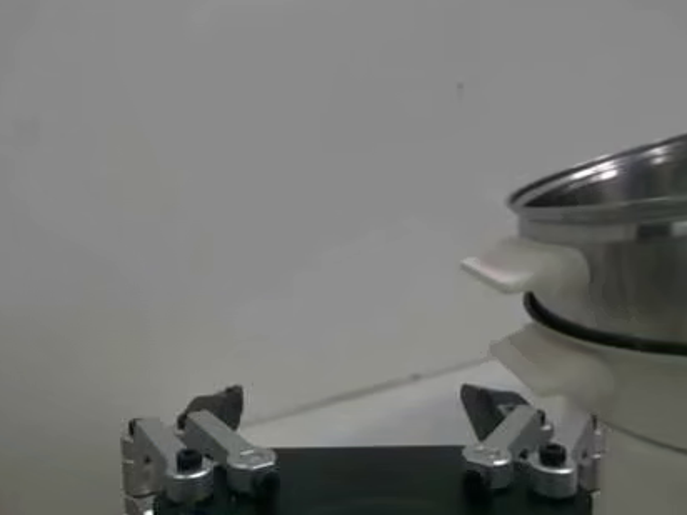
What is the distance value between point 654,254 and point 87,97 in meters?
0.577

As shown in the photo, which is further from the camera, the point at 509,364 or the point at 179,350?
the point at 179,350

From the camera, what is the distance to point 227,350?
2.166 feet

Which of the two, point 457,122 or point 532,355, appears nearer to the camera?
point 532,355

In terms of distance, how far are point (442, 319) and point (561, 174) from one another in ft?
0.897

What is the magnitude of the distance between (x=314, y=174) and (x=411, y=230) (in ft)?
0.430

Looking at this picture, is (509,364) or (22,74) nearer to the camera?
(509,364)

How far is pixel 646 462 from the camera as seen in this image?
289 mm

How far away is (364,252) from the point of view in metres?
0.650

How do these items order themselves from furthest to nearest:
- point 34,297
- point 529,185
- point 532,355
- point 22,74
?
point 34,297, point 22,74, point 529,185, point 532,355

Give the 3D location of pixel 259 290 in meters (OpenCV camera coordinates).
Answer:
(-0.101, 0.040, 0.650)

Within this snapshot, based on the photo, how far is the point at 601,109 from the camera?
2.092 feet

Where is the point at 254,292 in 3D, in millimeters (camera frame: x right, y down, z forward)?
(-107, 42, 650)

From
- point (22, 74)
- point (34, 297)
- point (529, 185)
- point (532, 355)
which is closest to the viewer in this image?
point (532, 355)

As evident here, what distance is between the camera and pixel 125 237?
628 mm

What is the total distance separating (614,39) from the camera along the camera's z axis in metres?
0.625

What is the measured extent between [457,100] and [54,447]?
0.647 metres

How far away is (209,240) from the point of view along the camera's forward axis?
0.635 metres

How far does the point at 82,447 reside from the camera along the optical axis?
672mm

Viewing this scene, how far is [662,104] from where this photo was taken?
2.100 feet

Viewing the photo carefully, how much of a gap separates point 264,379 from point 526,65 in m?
0.476

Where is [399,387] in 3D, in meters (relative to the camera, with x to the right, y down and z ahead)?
(0.067, 0.158, 0.666)

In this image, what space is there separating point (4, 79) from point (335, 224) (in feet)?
1.313
